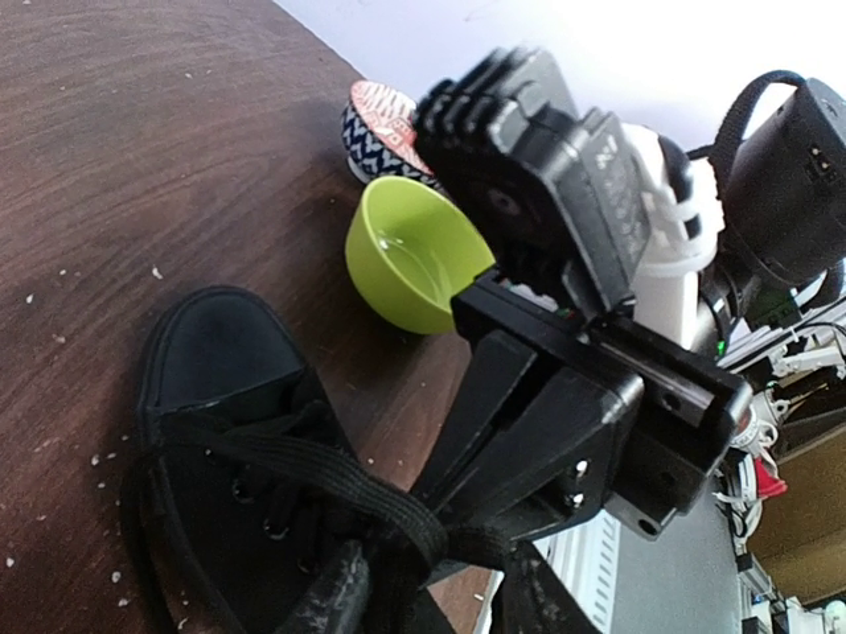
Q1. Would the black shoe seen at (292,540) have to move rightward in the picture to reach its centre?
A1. yes

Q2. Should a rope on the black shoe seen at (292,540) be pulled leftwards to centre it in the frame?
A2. no

